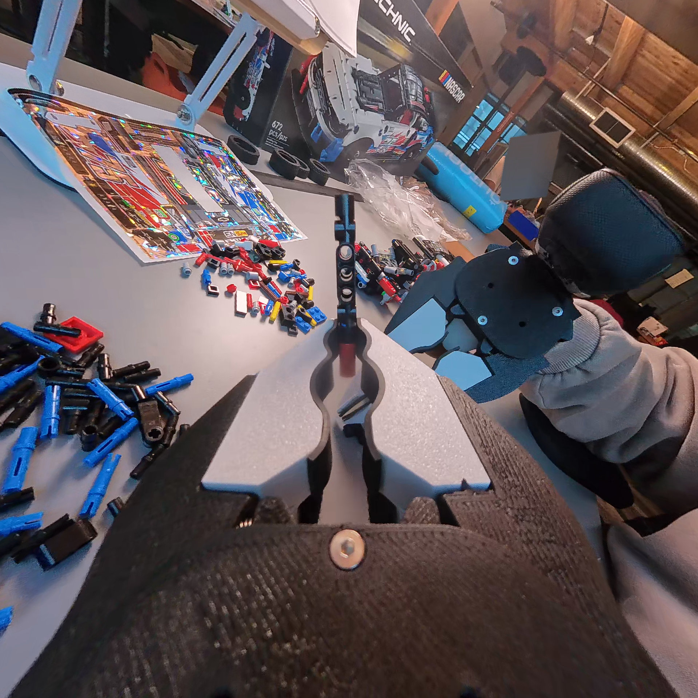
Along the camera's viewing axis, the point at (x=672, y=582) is 0.233m out.
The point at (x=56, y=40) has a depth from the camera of 0.204m.
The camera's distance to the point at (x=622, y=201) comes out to 0.099m.
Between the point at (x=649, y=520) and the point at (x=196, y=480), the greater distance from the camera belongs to the point at (x=649, y=520).
